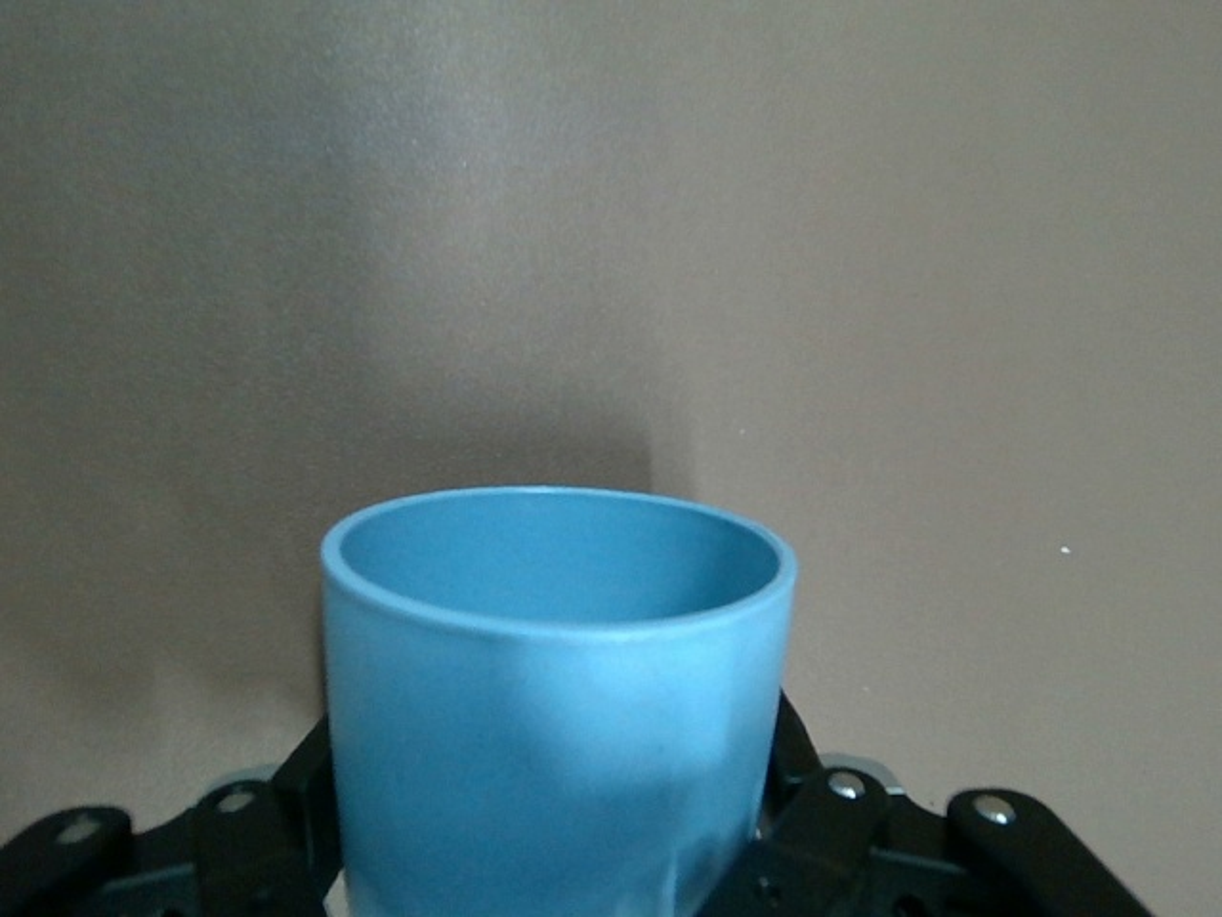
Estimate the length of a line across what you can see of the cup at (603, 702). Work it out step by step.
Real size: about 6.8 cm
Endpoints: (329, 702), (778, 702)
Size in pixels = 778 - 329 = 449 px
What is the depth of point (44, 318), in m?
0.144
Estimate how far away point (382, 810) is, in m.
0.105
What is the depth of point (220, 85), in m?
0.153
